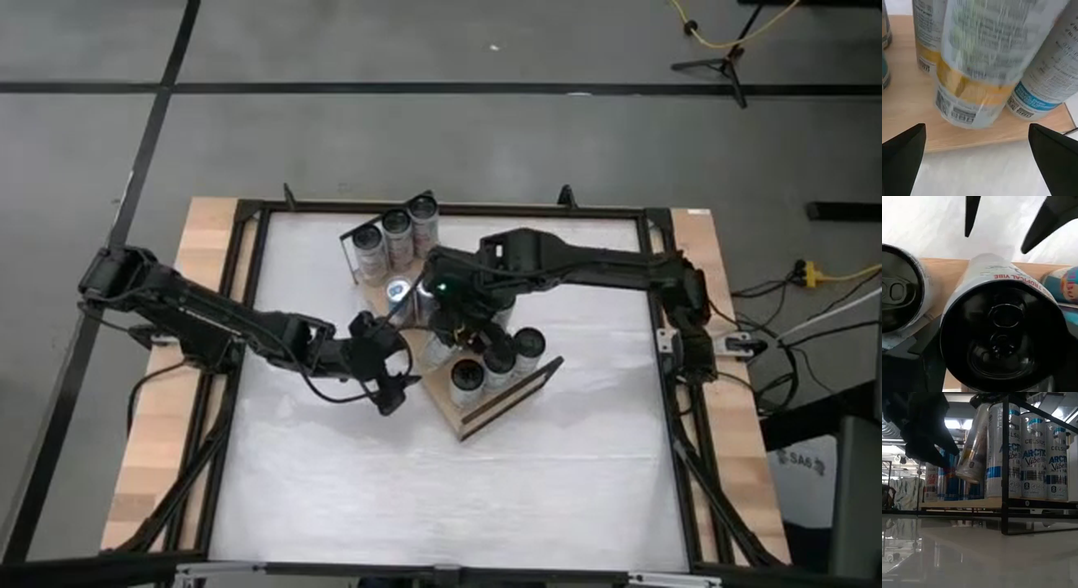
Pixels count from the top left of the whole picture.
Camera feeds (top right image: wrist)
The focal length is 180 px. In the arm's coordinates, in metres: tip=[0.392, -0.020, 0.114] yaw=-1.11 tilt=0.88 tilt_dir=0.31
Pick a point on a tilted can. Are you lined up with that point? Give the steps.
Tilted can: at (971, 76)
Going straight down, the gripper lands at: (950, 165)
Error right in the picture ≈ -0.007 m (measured in the arm's xy plane; from this camera angle, the point appears right of the landing spot)
Error up in the picture ≈ 0.024 m
Picture right, in the arm's axes = (cos(yaw), sin(yaw)) = (cos(-1.11), sin(-1.11)) = (0.445, -0.896)
Picture up, in the arm's axes = (-sin(yaw), cos(yaw)) = (0.896, 0.445)
Move = error right · picture right + error up · picture up = -0.007 · (0.445, -0.896) + 0.024 · (0.896, 0.445) = (0.018, 0.017) m
New position = tip + move = (0.392, -0.020) + (0.018, 0.017) = (0.410, -0.003) m
Length of the move = √(0.018² + 0.017²) = 0.025 m
Lined up (within 0.02 m)? 0.025 ≥ 0.02, so no
